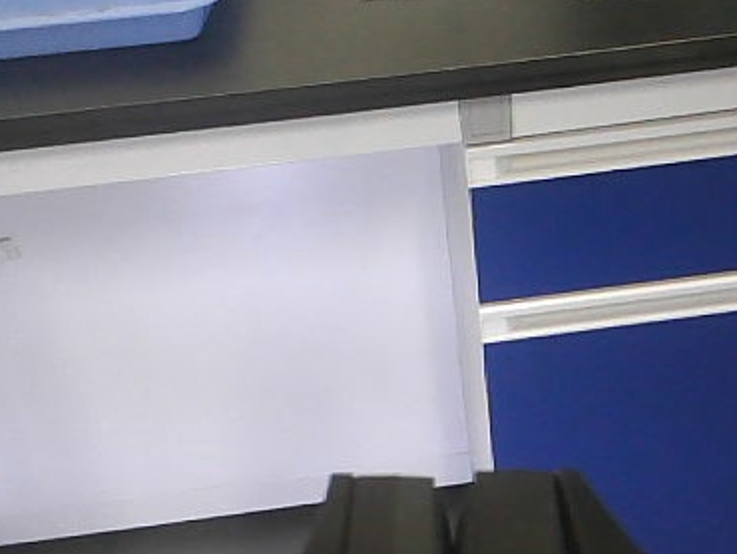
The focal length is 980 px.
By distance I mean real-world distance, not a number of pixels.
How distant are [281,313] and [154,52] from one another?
49.9 cm

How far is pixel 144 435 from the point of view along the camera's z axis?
1.323 metres

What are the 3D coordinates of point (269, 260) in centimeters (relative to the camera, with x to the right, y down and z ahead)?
(-11.9, -1.9, 119.9)

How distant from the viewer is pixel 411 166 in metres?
1.144

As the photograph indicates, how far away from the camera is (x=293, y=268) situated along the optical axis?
120.6 cm

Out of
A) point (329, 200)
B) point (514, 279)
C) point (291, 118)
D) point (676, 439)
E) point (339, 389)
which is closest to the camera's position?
point (291, 118)

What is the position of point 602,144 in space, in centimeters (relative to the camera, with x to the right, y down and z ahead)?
(17.9, -10.1, 74.1)

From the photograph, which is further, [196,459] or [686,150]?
[196,459]

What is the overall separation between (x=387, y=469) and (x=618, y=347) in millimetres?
617

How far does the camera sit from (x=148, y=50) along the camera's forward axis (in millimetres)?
801

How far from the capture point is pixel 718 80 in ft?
2.312

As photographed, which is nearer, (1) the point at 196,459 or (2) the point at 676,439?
(2) the point at 676,439

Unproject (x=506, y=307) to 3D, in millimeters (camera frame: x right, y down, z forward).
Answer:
(115, 27, 811)

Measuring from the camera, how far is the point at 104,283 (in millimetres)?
1210

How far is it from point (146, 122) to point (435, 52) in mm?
213

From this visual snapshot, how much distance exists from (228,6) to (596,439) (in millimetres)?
511

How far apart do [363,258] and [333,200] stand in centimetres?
8.5

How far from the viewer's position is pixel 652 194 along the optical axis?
76.2 centimetres

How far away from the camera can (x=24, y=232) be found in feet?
3.852

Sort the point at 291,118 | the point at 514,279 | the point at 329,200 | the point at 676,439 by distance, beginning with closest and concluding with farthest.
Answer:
1. the point at 291,118
2. the point at 514,279
3. the point at 676,439
4. the point at 329,200

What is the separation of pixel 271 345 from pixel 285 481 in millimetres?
222

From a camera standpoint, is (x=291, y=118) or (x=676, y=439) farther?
(x=676, y=439)

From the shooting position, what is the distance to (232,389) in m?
1.291
